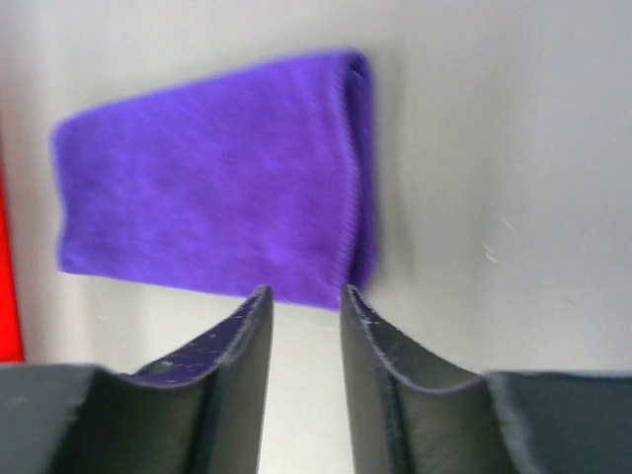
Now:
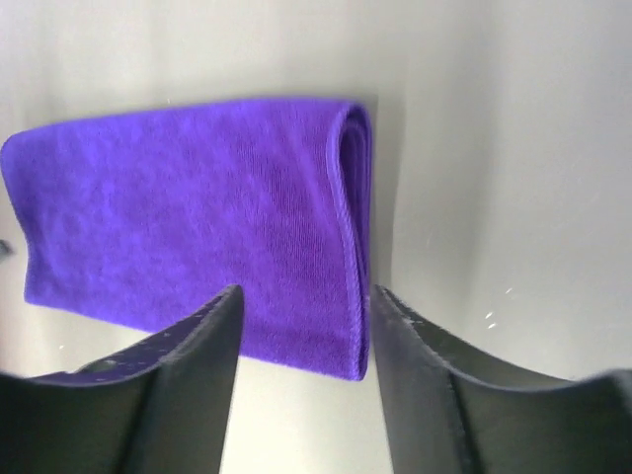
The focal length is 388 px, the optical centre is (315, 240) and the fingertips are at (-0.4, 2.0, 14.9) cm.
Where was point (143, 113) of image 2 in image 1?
[174, 85]
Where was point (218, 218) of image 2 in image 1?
[237, 172]
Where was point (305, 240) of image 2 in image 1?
[312, 179]
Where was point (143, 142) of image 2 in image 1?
[173, 111]
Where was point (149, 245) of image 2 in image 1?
[178, 206]
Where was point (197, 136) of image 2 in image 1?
[219, 99]
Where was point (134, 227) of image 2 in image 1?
[165, 191]
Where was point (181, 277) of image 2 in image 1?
[205, 233]
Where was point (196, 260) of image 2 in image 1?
[218, 214]
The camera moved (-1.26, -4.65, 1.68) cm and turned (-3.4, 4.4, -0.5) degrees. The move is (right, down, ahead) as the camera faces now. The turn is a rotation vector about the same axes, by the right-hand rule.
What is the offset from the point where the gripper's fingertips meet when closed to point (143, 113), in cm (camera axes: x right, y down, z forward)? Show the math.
Same point in image 1: (174, 85)
Lens distortion: small
With the camera's turn undone = (174, 85) rotated by (3.4, -4.4, 0.5) degrees = (136, 51)
Disparity in y = 51 - 113 = -62 px
Pixels from centre = 51 - 240 = -189 px
Depth = (focal length * move down - pixels from centre * move ahead) / disparity = (388 * (-4.65) - (-189) * 1.68) / (-62) = (-1804.2 - (-317.52)) / (-62) = -1486.68 / (-62) = 24.0 cm
Right of the camera = (x - centre x) * depth / focal length = (143 - 315) * 24.0 / 388 = -10.6 cm
Down from the camera = (y - centre y) * depth / focal length = (113 - 240) * 24.0 / 388 = -7.9 cm
Offset = (right, down, depth) - fingertips = (-10.6, -7.9, 24.0) - (-0.4, 2.0, 14.9) = (-10.2, -9.9, 9.1) cm
Between the fingers? no
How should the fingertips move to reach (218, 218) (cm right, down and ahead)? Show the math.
Same point in image 1: (237, 172)
Lens distortion: small
With the camera's turn undone = (237, 172) rotated by (3.4, -4.4, 0.5) degrees = (205, 146)
Disparity in y = 146 - 218 = -72 px
Pixels from centre = 146 - 240 = -94 px
Depth = (focal length * move down - pixels from centre * move ahead) / disparity = (388 * (-4.65) - (-94) * 1.68) / (-72) = (-1804.2 - (-157.92)) / (-72) = -1646.28 / (-72) = 22.9 cm
Right of the camera = (x - centre x) * depth / focal length = (218 - 315) * 22.9 / 388 = -5.7 cm
Down from the camera = (y - centre y) * depth / focal length = (218 - 240) * 22.9 / 388 = -1.3 cm
Offset = (right, down, depth) - fingertips = (-5.7, -1.3, 22.9) - (-0.4, 2.0, 14.9) = (-5.3, -3.3, 8.0) cm
Between the fingers? no
